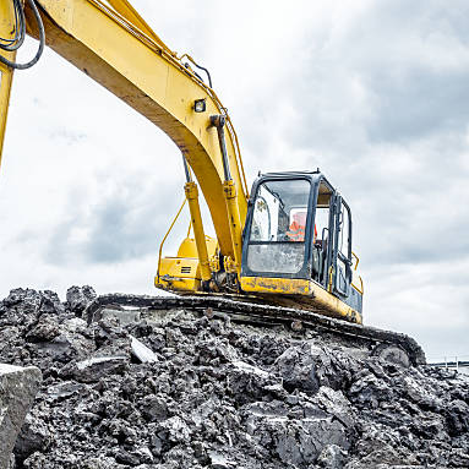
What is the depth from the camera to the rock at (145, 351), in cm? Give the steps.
Edges: (129, 339), (158, 360)
Actual span across the line of sight ≈ 28.2 cm
Span in pixels = √((158 - 129)² + (360 - 339)²) = 36 px
Focal length ≈ 590 px
Distance = focal length · actual span / span in pixels = 590 · 28.2 / 36 = 462.2 cm
